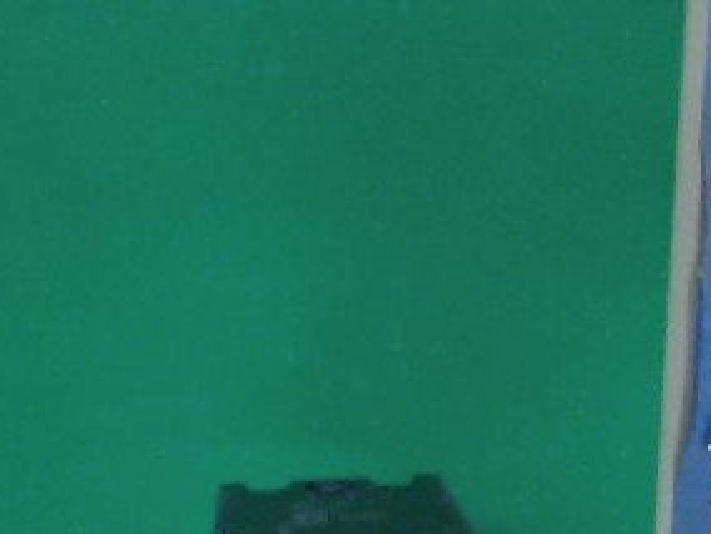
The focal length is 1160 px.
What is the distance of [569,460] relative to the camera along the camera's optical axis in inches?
7.24

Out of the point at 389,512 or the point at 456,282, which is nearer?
the point at 389,512

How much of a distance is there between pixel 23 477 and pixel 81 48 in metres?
0.07

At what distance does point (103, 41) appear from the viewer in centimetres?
16.4

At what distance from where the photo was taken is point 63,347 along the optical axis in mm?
170

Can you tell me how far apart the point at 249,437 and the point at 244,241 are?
0.099 feet

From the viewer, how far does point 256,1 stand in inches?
6.57

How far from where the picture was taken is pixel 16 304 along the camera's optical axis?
0.552ft

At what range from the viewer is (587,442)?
0.603 feet

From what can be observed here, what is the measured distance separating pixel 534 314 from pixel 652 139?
31mm

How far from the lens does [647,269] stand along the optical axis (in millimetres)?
180

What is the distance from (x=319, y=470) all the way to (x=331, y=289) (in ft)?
0.09

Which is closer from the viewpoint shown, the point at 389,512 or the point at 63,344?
the point at 389,512

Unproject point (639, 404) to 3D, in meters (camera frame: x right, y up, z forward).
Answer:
(0.043, -0.021, 0.183)

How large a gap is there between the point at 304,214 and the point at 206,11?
1.28 inches

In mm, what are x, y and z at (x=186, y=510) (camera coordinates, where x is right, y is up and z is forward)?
(-26, -37, 178)

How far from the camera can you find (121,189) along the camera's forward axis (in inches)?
6.62

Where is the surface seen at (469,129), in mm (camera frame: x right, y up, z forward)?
(17, 20, 174)

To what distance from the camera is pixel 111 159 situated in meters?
0.17

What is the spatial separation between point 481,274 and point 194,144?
0.05m
